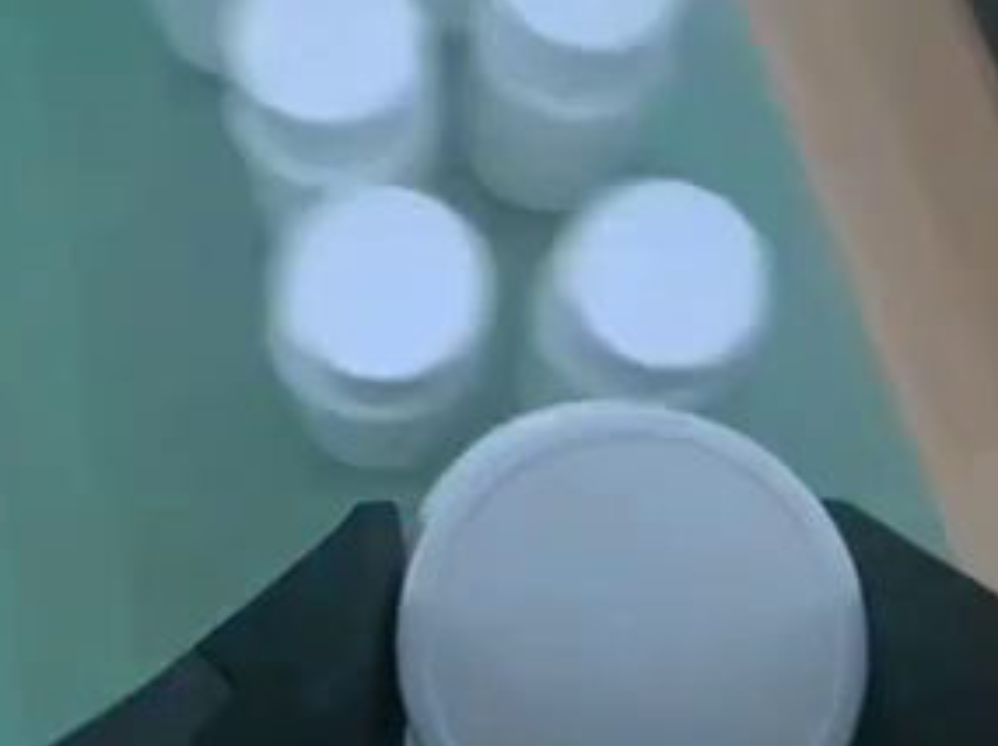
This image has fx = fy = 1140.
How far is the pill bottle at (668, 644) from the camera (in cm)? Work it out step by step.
True span ≈ 3.4 cm
Endpoints: (400, 644), (866, 644)
Apparent span = 866 - 400 = 466 px
Depth = focal length × true span / apparent span = 1140 × 3.4 / 466 = 8.3 cm
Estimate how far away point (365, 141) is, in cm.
19.7
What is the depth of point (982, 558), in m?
0.249
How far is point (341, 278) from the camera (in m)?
0.183
